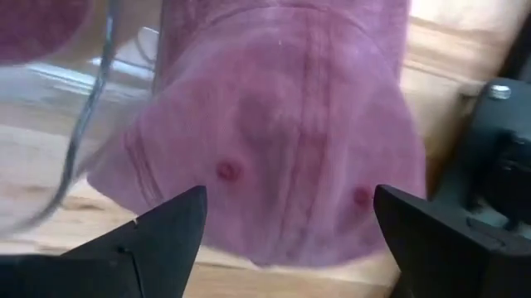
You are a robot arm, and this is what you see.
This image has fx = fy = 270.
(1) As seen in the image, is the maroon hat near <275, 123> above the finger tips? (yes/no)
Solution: yes
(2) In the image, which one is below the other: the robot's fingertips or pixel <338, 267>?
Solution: pixel <338, 267>
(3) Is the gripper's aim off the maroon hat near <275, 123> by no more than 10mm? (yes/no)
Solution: no
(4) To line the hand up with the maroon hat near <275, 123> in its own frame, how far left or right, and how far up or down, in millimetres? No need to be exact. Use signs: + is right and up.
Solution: [-8, 21]
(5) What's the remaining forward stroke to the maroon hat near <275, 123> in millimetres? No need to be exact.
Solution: 34
